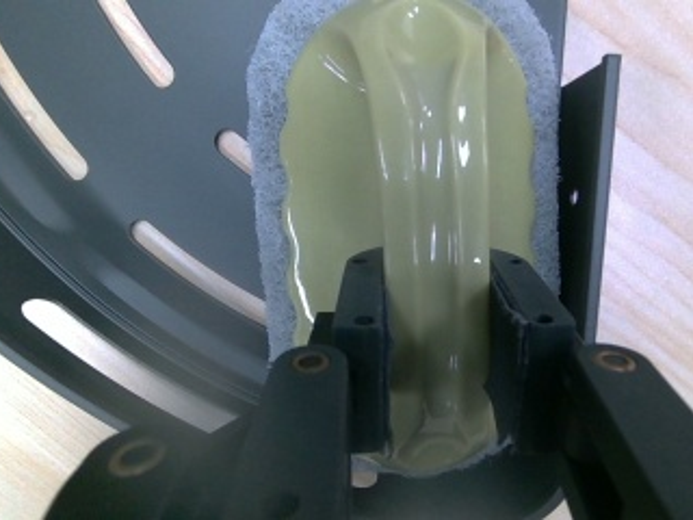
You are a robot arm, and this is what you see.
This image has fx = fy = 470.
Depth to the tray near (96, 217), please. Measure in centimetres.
approximately 15.8 cm

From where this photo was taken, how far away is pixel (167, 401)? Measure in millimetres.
approximately 167 mm

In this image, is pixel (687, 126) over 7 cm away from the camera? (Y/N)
Y

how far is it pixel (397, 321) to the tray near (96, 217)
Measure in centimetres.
approximately 11.6 cm

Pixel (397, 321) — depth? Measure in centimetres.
approximately 8.8 cm

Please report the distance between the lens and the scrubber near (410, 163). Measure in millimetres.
approximately 85 mm

